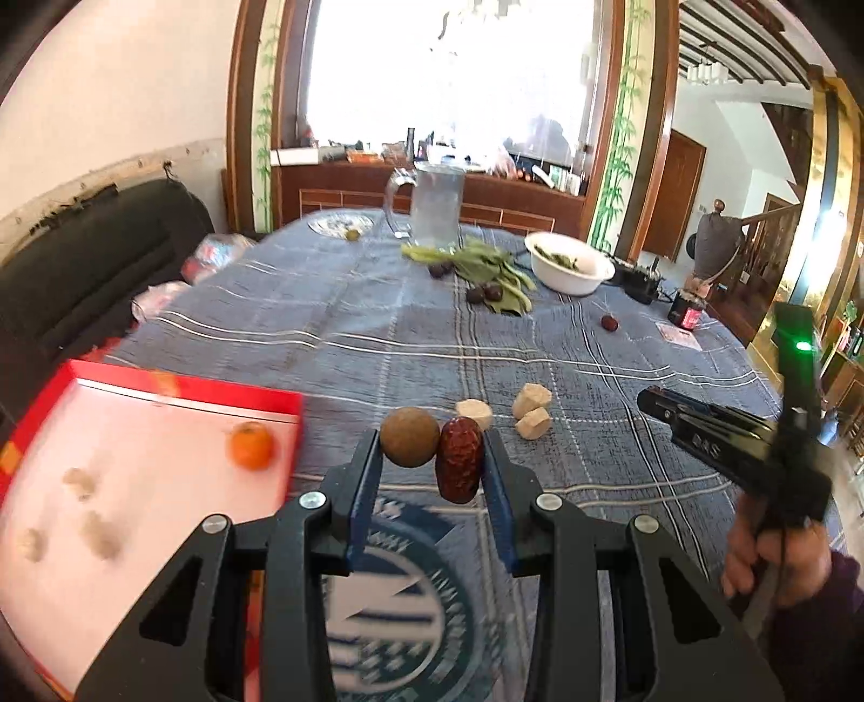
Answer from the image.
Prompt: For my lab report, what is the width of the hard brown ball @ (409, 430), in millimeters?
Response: 20 mm

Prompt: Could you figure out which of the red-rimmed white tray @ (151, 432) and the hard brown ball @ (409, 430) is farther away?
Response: the red-rimmed white tray

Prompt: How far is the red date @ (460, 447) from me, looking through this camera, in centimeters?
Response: 10.7 cm

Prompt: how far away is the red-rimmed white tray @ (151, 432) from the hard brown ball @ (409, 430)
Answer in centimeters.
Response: 21.6 cm

